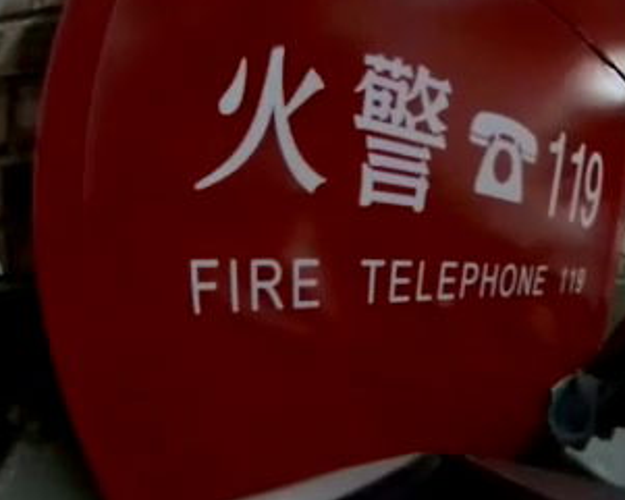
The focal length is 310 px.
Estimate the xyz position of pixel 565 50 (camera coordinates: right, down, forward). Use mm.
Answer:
(135, -128, 133)

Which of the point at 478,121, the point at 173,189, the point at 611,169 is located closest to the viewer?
the point at 173,189

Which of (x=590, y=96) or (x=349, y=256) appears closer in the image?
(x=349, y=256)

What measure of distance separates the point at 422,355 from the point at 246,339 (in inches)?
3.17

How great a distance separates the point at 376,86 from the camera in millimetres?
115

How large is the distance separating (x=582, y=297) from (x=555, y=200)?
84 mm

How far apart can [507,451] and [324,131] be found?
0.236 m

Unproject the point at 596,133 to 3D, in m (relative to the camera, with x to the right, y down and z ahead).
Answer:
(0.176, -0.087, 0.147)

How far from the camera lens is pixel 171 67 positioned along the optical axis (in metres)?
0.099

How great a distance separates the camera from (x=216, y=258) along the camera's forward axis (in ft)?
0.362

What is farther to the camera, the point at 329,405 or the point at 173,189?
the point at 329,405

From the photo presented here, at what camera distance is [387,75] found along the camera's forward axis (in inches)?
4.52

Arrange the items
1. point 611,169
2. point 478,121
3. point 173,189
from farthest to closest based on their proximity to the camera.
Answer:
point 611,169
point 478,121
point 173,189

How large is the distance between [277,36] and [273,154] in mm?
41

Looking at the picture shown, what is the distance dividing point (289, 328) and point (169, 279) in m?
0.045

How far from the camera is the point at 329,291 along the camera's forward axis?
0.398 ft

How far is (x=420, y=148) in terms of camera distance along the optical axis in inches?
4.81

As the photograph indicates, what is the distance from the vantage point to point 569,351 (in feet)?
0.554

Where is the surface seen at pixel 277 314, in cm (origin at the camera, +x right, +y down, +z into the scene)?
(-1.3, 2.3, 11.7)

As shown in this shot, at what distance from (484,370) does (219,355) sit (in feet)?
0.450

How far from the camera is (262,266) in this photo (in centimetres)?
11.4

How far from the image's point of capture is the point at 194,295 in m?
0.110

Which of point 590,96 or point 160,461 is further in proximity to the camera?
point 590,96
